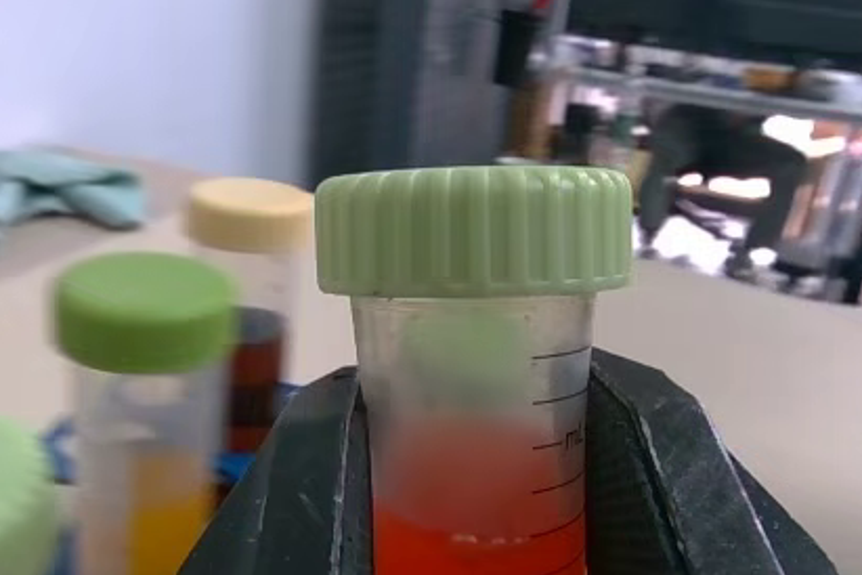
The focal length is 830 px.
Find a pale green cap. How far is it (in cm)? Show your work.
Location: (443, 231)
Edges: (317, 231), (630, 231)
Apparent size = 630 - 317 = 313 px
Real size ≈ 3.2 cm
Distance = focal length × real size / apparent size = 830 × 3.2 / 313 = 8.5 cm
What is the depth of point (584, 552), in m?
0.09
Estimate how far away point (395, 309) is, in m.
0.08
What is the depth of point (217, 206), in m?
0.21
